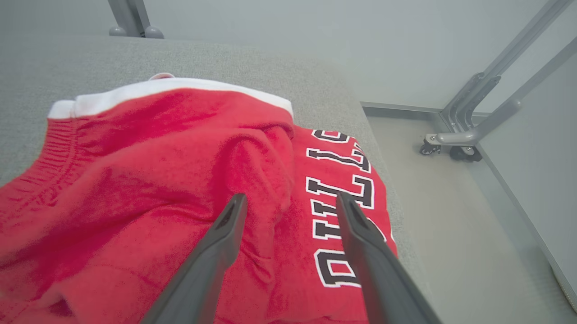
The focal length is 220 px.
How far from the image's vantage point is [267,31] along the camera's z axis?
1.742 ft

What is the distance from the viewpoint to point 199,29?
520 mm

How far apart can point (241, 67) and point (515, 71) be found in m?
0.817

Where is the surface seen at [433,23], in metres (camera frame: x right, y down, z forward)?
(0.358, -0.379, 0.522)

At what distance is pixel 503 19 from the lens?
1.676 feet

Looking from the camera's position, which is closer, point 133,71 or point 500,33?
point 133,71

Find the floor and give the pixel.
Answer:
(451, 203)

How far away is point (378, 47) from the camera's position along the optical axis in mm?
569

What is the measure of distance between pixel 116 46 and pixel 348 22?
1.575 feet

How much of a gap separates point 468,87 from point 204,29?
77.6 cm

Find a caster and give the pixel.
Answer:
(459, 152)

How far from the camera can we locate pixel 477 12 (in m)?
0.500

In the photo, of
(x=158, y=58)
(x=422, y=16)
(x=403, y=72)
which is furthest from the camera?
(x=403, y=72)

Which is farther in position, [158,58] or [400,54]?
[400,54]

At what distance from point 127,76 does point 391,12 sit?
1.851 ft

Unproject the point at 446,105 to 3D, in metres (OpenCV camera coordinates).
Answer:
(0.530, -0.245, 0.725)

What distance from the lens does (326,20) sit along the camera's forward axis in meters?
0.516

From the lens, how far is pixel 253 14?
1.640ft

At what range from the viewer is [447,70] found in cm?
62.4
